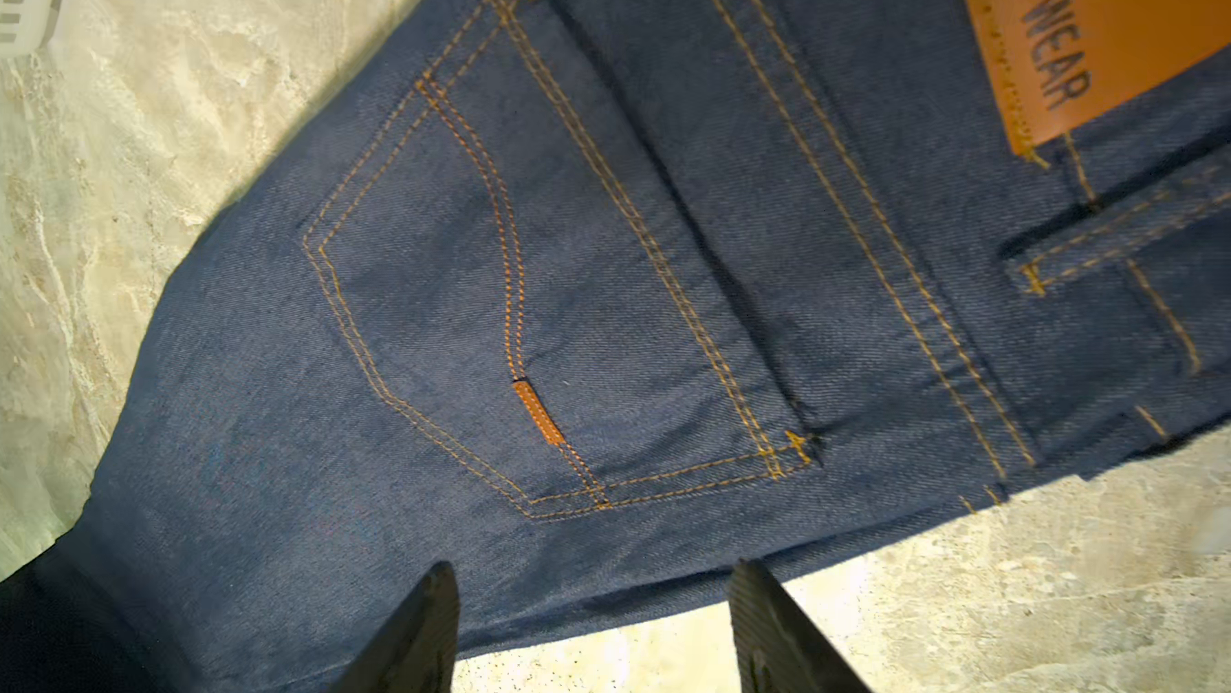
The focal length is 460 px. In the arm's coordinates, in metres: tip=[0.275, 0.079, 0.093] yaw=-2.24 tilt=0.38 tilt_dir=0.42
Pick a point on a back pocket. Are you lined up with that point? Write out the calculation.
Back pocket: pixel (540, 326)
Where the gripper would land: (657, 412)
Gap right in the image ≈ -0.045 m
Gap up in the image ≈ 0.026 m
Image right, in the arm's axes = (cos(yaw), sin(yaw)) = (cos(-2.24), sin(-2.24)) = (-0.620, -0.784)
Image up, in the arm's axes = (-sin(yaw), cos(yaw)) = (0.784, -0.620)
Move = gap right * image right + gap up * image up = -0.045 * (-0.620, -0.784) + 0.026 * (0.784, -0.620) = (0.048, 0.019) m
Goal = tip + move = (0.275, 0.079) + (0.048, 0.019) = (0.323, 0.098) m
Length of the move = sqrt(0.048^2 + 0.019^2) = 0.052 m
Lined up (within 0.02 m)? 0.052 >= 0.02, so no
